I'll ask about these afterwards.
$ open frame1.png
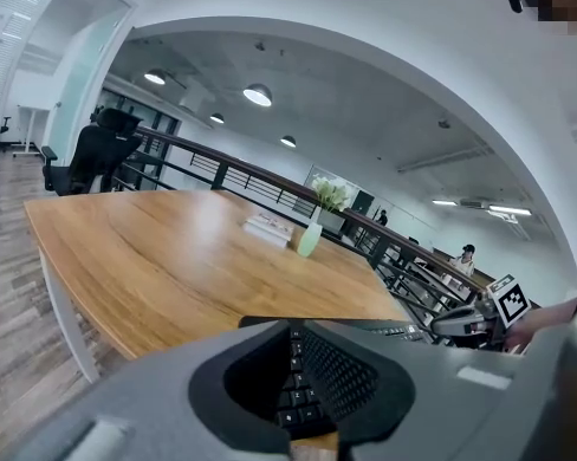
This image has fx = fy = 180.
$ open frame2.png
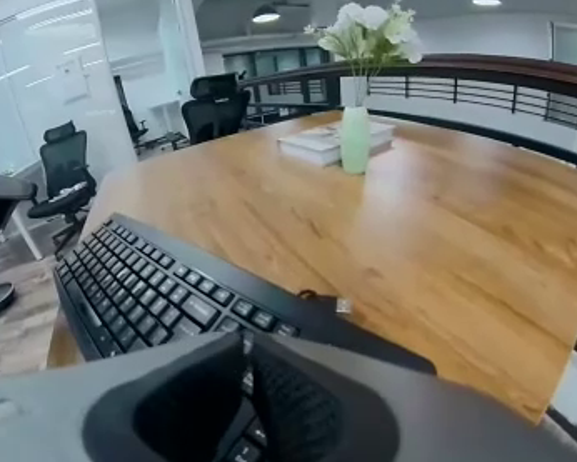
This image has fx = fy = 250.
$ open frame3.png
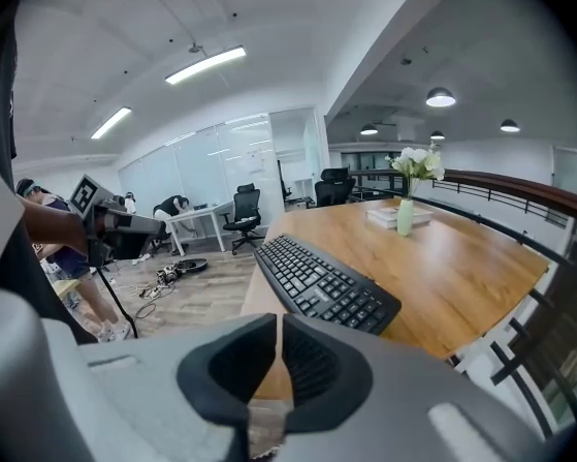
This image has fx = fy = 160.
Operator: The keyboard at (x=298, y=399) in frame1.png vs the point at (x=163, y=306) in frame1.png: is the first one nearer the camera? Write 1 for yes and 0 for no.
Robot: 1
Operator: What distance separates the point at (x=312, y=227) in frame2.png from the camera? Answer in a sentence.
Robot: The camera sees the point at (x=312, y=227) in frame2.png at a depth of 34.8 cm.
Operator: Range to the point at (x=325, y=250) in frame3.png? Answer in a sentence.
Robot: The depth of the point at (x=325, y=250) in frame3.png is 49.7 cm.
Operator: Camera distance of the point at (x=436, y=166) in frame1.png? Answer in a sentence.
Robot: The point at (x=436, y=166) in frame1.png has a depth from the camera of 372.8 cm.
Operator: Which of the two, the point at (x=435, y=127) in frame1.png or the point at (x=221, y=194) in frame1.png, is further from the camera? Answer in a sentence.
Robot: Measured from the camera, the farther of the point at (x=435, y=127) in frame1.png and the point at (x=221, y=194) in frame1.png is the point at (x=435, y=127) in frame1.png.
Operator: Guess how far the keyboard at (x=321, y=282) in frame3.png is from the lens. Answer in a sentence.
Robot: Relative to the camera, the keyboard at (x=321, y=282) in frame3.png sits at a depth of 30.6 cm.
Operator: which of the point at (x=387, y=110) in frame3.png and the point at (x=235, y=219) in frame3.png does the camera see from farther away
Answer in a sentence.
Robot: Out of the point at (x=387, y=110) in frame3.png and the point at (x=235, y=219) in frame3.png, the one further from the camera is the point at (x=387, y=110) in frame3.png.
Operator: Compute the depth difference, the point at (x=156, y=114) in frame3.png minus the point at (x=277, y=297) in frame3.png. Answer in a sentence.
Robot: The front-to-back separation from the point at (x=277, y=297) in frame3.png back to the point at (x=156, y=114) in frame3.png is 205.8 cm.
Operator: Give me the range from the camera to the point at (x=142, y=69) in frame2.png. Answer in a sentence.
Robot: Relative to the camera, the point at (x=142, y=69) in frame2.png sits at a depth of 312.8 cm.
